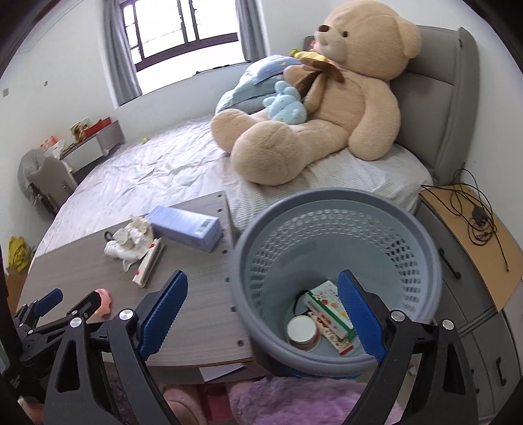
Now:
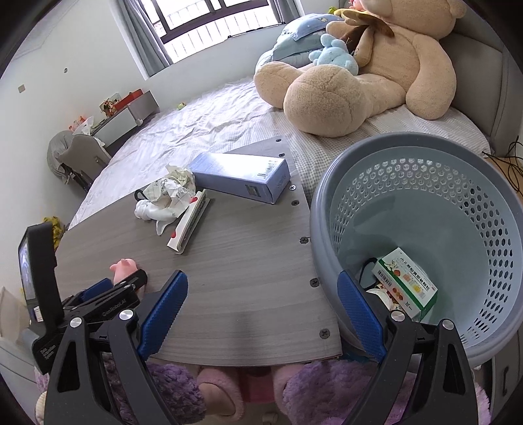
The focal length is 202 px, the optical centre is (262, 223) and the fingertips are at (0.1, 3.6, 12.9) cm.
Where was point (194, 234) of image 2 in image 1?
[152, 272]
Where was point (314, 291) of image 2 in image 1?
[233, 314]
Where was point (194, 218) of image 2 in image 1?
[152, 259]
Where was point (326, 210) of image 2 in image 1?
[241, 259]
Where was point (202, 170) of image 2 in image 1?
[158, 222]
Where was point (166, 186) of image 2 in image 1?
[131, 233]
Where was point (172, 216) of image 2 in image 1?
[136, 258]
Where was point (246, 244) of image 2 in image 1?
[189, 281]
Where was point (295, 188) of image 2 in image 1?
[226, 240]
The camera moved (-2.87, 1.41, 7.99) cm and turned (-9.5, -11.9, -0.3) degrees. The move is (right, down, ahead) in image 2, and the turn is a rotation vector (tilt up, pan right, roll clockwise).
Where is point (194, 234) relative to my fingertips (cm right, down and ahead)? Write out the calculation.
Same point in image 1: (152, 272)
Lens distortion: too large to triangulate
Estimated depth ≈ 23.0 cm
Right of the camera ≈ -8.2 cm
Down from the camera ≈ 1.4 cm
From the fingertips = (right, down, depth) - fingertips = (-8.2, 1.4, 23.0) - (0.1, 3.6, 12.9) = (-8.3, -2.2, 10.1) cm
Between the fingers? no
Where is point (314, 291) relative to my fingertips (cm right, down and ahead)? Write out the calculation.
Same point in image 1: (233, 314)
Lens distortion: too large to triangulate
Estimated depth ≈ 15.1 cm
Right of the camera ≈ 4.1 cm
Down from the camera ≈ 5.4 cm
From the fingertips = (right, down, depth) - fingertips = (4.1, 5.4, 15.1) - (0.1, 3.6, 12.9) = (4.0, 1.8, 2.2) cm
Between the fingers? no
